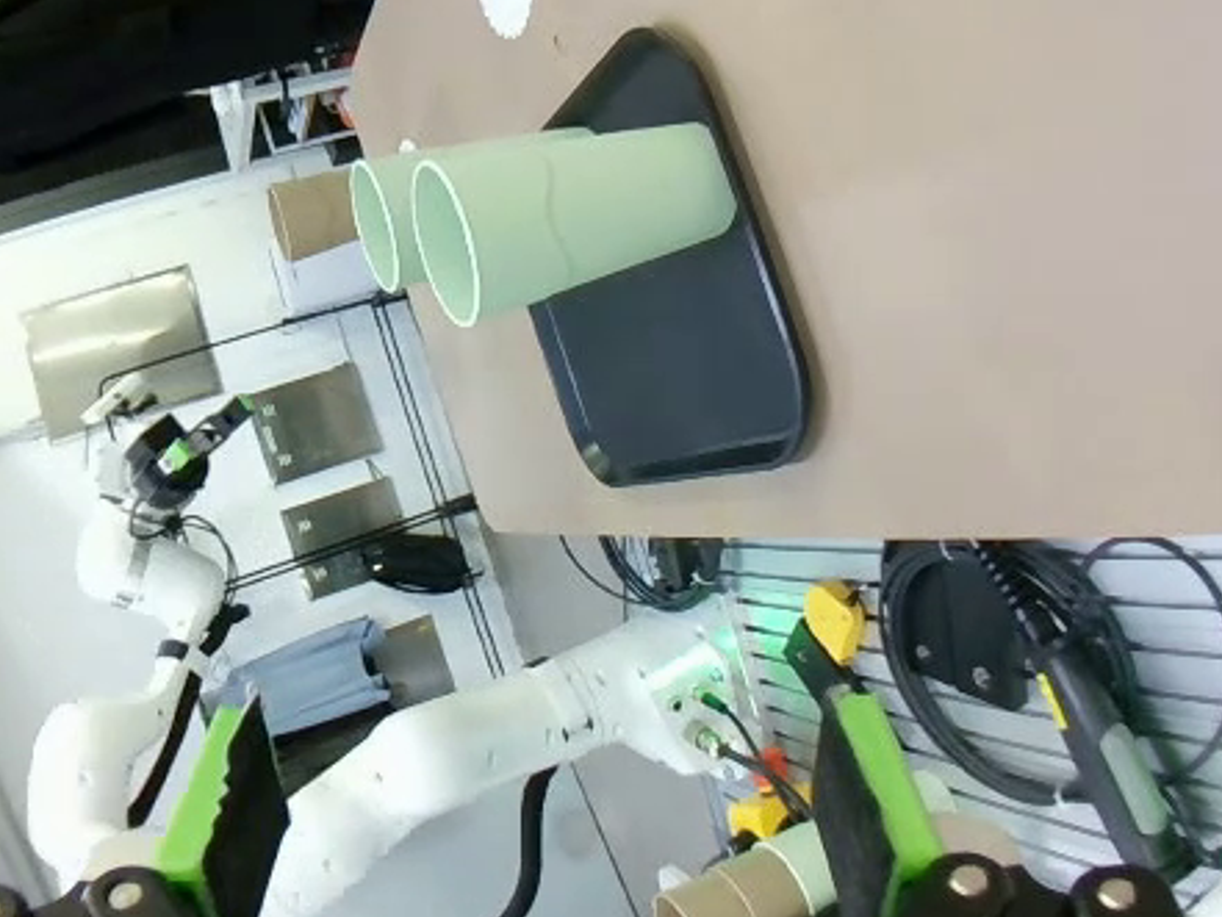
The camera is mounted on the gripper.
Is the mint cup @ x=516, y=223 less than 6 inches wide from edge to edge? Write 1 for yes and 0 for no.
1

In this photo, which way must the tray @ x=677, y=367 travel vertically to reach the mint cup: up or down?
Up

